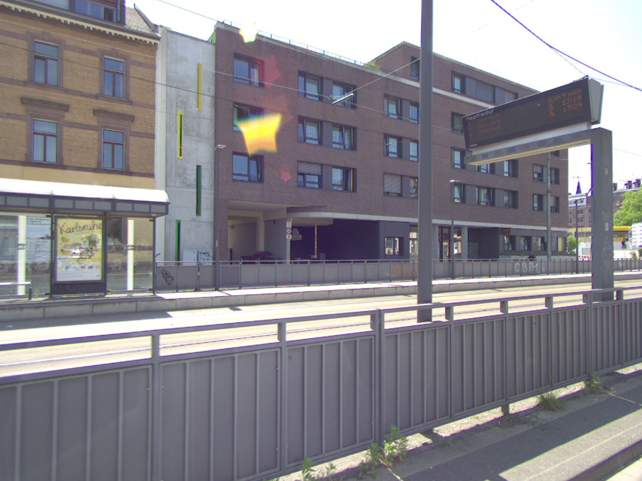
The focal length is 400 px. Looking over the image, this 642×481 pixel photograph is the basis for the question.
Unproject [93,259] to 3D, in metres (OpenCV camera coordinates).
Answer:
(-6.65, 0.54, 11.40)

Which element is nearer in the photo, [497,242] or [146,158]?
[146,158]

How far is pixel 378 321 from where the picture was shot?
9310 millimetres

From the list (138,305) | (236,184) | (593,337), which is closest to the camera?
(593,337)

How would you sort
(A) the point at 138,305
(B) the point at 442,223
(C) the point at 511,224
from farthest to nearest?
(C) the point at 511,224
(B) the point at 442,223
(A) the point at 138,305

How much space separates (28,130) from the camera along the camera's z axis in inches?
730

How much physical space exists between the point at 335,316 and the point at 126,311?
5252 millimetres

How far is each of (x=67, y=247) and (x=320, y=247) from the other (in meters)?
27.0

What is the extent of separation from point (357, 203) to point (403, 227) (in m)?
5.14

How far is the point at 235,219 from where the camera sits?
36081 millimetres

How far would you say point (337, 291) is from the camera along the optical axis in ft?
44.9

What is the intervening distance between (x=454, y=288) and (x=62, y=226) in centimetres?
1436

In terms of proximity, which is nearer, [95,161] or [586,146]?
[586,146]

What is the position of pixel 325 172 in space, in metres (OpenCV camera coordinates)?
(0.26, -4.49, 27.98)

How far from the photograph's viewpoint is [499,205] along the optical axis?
1544 inches

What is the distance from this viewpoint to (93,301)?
9.51 meters

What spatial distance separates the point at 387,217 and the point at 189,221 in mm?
15151

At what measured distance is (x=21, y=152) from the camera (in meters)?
18.2

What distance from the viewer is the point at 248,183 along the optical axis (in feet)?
80.9

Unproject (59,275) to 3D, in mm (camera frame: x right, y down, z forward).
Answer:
(-7345, 947, 10921)

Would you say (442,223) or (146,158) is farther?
(442,223)

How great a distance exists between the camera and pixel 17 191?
909 cm

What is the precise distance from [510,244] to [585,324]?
39.7 metres
